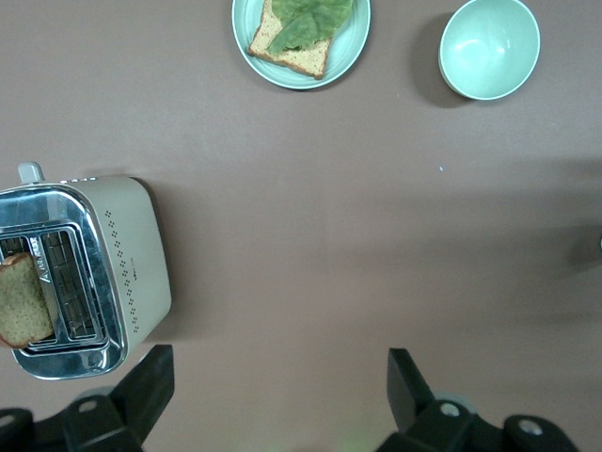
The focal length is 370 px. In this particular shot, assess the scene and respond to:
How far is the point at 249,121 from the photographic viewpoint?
22.51 inches

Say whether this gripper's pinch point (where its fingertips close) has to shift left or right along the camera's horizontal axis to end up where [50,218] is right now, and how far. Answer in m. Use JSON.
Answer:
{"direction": "left", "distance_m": 0.288}

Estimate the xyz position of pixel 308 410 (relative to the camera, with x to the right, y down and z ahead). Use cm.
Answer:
(0.9, 33.2, 66.9)

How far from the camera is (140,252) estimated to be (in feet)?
1.710

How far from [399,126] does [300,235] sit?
0.766 ft

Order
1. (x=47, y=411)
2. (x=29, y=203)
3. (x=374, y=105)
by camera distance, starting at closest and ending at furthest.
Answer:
1. (x=29, y=203)
2. (x=374, y=105)
3. (x=47, y=411)

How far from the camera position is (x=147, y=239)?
0.546 m

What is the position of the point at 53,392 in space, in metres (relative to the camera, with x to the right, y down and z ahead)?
(-0.466, 0.301, 0.671)

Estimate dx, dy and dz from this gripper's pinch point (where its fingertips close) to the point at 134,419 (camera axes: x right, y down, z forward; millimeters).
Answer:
(-45, -1, -47)

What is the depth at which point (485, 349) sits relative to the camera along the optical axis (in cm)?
63.8

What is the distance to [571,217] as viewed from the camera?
0.590 metres

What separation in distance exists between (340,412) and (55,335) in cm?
48.1

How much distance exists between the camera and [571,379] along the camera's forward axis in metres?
0.647

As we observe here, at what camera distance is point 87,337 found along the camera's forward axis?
464 mm

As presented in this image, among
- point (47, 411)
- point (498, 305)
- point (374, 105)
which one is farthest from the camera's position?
point (47, 411)

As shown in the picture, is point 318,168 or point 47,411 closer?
point 318,168

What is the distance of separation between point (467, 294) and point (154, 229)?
20.79 inches

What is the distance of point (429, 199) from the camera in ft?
1.933

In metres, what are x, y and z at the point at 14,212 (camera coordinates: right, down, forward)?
(-0.340, -0.021, 0.424)

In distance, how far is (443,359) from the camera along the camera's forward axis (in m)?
0.643

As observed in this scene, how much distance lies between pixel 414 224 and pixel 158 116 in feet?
1.460

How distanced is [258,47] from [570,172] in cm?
52.3

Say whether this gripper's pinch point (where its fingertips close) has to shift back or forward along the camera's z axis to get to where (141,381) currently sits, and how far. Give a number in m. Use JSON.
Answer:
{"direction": "back", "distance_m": 0.042}

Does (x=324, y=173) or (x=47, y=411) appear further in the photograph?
(x=47, y=411)

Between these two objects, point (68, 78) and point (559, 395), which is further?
point (559, 395)

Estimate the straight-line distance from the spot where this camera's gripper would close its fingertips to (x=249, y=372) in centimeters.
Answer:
53.6

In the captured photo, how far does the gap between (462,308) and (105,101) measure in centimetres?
67.7
